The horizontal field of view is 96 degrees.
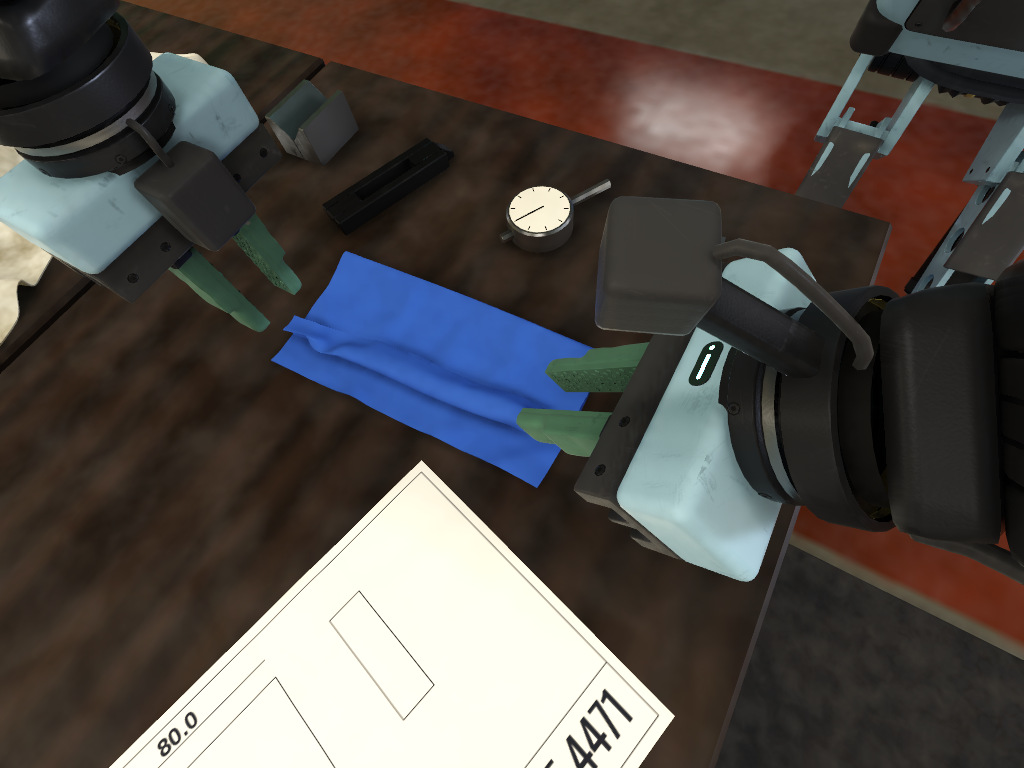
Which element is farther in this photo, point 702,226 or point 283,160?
point 283,160

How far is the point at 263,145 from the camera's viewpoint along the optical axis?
24.6 cm

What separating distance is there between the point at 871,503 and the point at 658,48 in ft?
7.194

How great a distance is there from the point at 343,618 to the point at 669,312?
28.1 cm

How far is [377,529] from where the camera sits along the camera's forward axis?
0.306 metres

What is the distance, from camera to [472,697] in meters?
0.262

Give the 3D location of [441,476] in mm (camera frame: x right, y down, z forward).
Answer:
(-48, 64, 317)

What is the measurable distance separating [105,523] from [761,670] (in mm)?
1106

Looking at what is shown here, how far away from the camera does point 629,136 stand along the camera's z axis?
1.612 m

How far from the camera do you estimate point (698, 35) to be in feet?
5.931

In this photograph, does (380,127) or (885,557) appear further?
(885,557)

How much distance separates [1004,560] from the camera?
0.383ft

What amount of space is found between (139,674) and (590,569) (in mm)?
284

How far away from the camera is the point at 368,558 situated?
11.78 inches

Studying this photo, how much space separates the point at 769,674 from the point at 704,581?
89.8 centimetres

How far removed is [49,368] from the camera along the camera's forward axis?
0.389 m

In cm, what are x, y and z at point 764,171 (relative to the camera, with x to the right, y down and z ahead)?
(81.2, -68.3, 148.7)

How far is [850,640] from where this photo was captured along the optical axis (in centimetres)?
94.0

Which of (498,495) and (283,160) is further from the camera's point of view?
(283,160)

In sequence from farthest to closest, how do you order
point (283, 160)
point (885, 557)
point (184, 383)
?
point (885, 557) > point (283, 160) > point (184, 383)

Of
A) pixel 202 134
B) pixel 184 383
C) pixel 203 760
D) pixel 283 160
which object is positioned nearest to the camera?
pixel 202 134

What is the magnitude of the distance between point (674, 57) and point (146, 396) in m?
2.090

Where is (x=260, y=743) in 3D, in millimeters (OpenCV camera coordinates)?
(-143, 204, 263)
